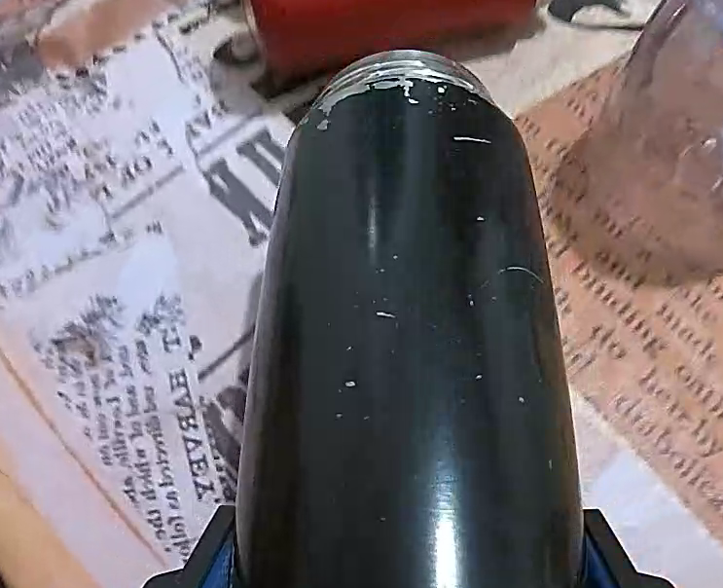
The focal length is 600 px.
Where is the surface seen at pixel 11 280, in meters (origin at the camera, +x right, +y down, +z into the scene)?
(-0.128, -0.009, 0.195)

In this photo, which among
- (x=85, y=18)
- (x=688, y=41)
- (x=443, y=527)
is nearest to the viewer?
(x=443, y=527)

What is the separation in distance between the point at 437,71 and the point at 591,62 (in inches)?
4.98

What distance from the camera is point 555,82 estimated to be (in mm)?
215

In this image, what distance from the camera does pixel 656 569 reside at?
0.13 metres

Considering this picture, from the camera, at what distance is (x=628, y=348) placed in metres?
0.16

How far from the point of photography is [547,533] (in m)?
0.08

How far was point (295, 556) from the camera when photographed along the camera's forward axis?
0.263ft

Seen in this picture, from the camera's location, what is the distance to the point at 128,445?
0.16 metres

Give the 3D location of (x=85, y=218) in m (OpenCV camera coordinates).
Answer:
(-0.101, -0.030, 0.203)

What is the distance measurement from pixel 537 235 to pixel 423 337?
0.144 ft

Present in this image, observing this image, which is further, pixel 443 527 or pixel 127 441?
pixel 127 441

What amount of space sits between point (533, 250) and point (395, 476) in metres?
0.06

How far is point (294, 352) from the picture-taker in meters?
0.10

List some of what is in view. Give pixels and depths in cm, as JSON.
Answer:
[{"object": "black flask", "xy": [402, 410], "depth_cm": 8.6}]

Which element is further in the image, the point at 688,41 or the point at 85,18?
the point at 85,18

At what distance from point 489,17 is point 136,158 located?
14.3cm

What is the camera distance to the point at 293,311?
105 mm
